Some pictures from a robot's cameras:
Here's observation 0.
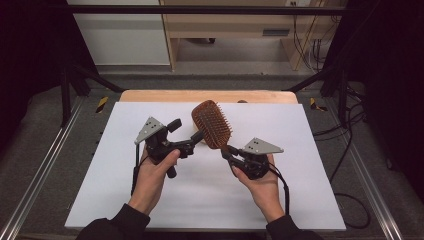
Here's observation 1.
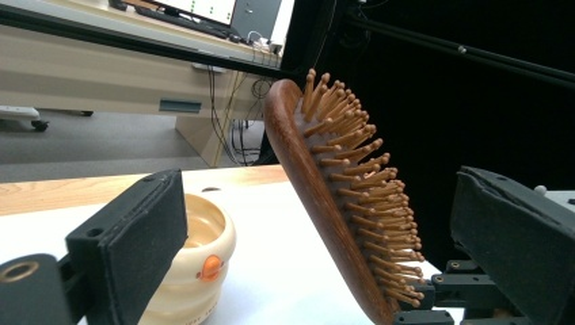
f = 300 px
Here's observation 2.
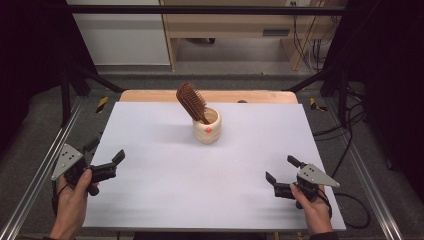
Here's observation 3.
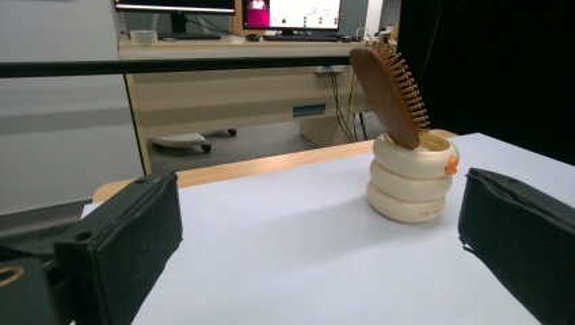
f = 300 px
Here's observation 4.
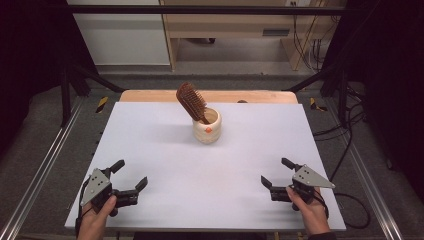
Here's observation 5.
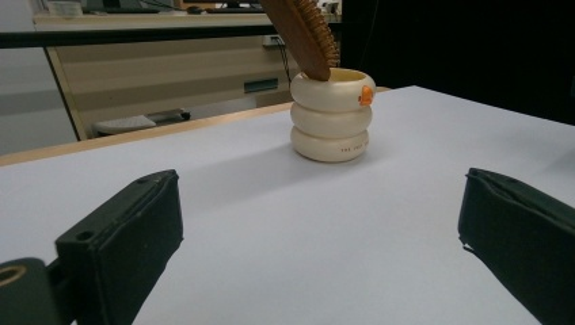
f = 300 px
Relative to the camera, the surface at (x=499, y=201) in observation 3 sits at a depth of 8 centimetres.
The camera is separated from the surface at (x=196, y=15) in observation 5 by 135 centimetres.
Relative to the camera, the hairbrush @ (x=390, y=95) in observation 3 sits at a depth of 30 centimetres.
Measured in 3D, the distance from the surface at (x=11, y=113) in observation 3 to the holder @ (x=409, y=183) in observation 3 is 144 centimetres.
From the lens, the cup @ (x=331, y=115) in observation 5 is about 34 centimetres away.
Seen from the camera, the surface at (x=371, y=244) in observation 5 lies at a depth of 24 centimetres.
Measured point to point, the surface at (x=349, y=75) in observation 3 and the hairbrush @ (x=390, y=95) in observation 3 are 147 centimetres apart.
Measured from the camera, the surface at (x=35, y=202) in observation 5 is 29 centimetres away.
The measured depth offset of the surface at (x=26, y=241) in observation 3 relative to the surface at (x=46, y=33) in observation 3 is 19 centimetres.
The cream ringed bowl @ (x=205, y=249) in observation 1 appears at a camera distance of 23 centimetres.
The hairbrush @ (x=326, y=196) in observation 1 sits 12 centimetres from the camera.
